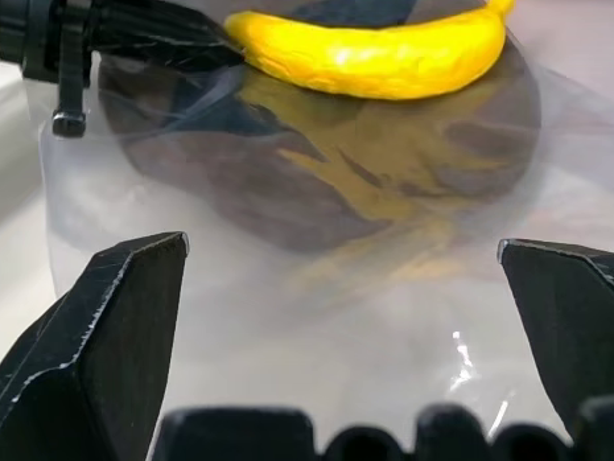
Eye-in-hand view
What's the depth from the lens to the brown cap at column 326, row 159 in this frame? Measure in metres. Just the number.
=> 0.243
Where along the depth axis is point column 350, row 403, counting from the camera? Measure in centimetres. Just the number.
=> 18.6
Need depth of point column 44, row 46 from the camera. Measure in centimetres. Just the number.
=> 20.2
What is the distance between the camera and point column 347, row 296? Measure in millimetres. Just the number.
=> 209
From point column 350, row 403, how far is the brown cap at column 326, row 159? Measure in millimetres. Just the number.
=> 111
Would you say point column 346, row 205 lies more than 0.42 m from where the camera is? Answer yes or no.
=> no
